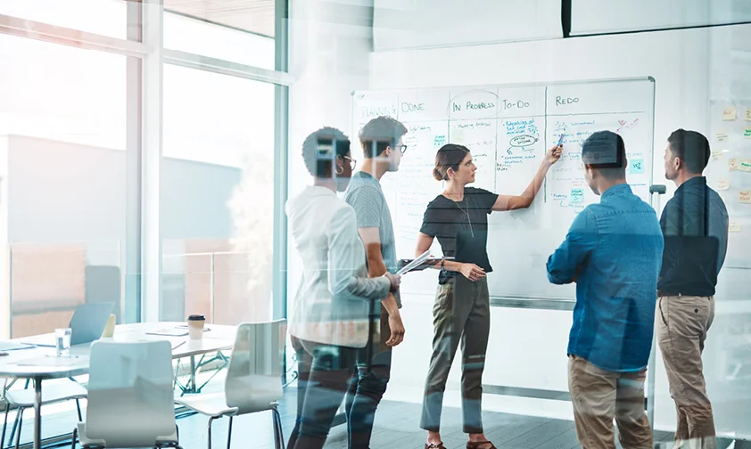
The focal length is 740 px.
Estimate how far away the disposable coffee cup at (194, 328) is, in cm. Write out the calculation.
Opposite edges: (195, 314), (195, 339)
Physical size ≈ 11.0 cm
Size in pixels = 339 - 314 = 25 px
Distance from the camera = focal length * physical size / size in pixels = 740 * 11.0 / 25 = 325.6 cm
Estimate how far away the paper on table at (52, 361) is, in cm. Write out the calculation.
Opposite edges: (16, 361), (82, 360)
Physical size ≈ 23.8 cm
Size in pixels = sqrt((82 - 16)^2 + (361 - 360)^2) = 66 px
Distance from the camera = focal length * physical size / size in pixels = 740 * 23.8 / 66 = 266.8 cm
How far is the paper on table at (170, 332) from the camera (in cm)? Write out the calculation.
Opposite edges: (146, 332), (188, 334)
Physical size ≈ 18.5 cm
Size in pixels = sqrt((188 - 146)^2 + (334 - 332)^2) = 42 px
Distance from the camera = focal length * physical size / size in pixels = 740 * 18.5 / 42 = 326.0 cm
